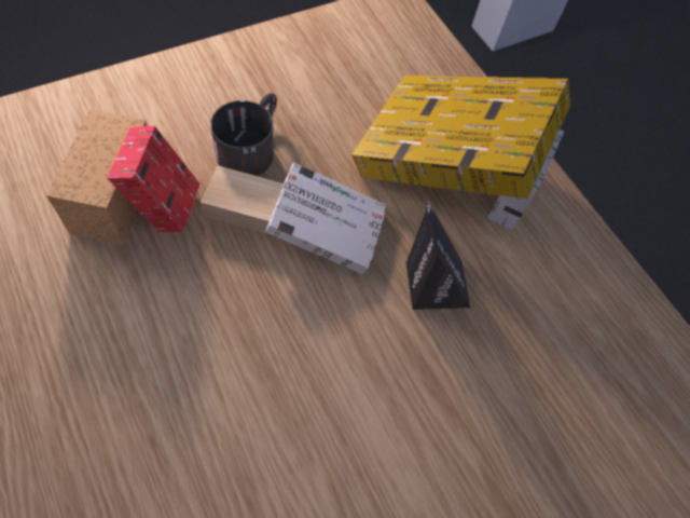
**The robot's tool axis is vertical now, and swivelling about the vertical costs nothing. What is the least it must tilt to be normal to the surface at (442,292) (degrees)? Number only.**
90

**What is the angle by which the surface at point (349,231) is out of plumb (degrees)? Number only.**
74

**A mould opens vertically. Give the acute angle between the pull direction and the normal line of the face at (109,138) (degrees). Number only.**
0

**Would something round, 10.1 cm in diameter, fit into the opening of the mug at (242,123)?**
nope

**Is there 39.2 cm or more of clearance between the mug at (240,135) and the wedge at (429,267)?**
nope

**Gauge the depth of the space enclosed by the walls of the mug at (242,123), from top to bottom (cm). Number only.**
5.2

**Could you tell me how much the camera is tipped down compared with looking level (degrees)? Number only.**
61

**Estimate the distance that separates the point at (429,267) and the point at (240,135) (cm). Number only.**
31.4

